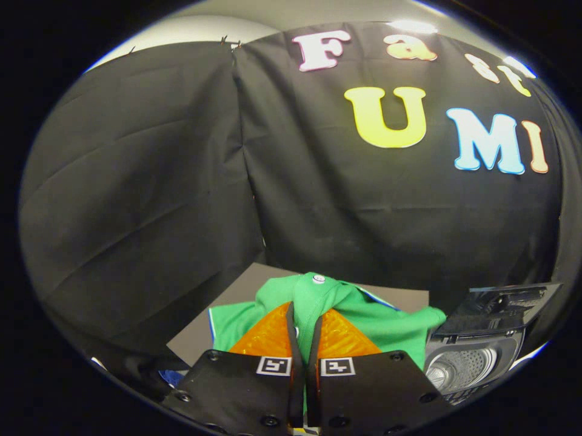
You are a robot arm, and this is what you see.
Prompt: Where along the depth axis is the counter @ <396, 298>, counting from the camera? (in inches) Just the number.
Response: 10.4

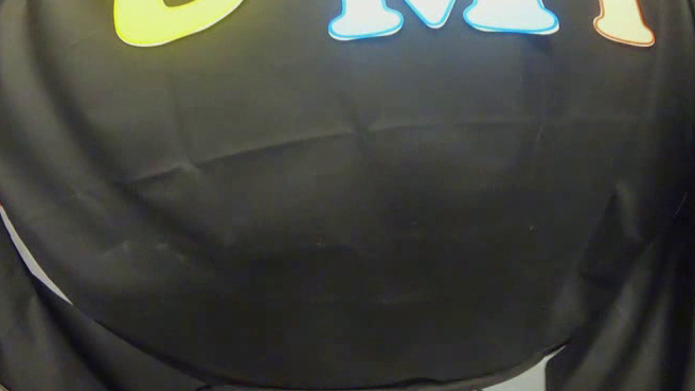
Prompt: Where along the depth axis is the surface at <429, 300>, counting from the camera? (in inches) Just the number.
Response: 30.6

